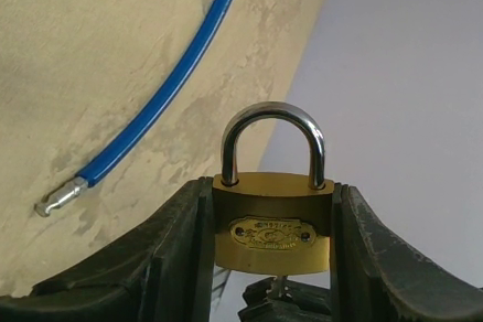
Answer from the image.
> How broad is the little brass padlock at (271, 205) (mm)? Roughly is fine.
35
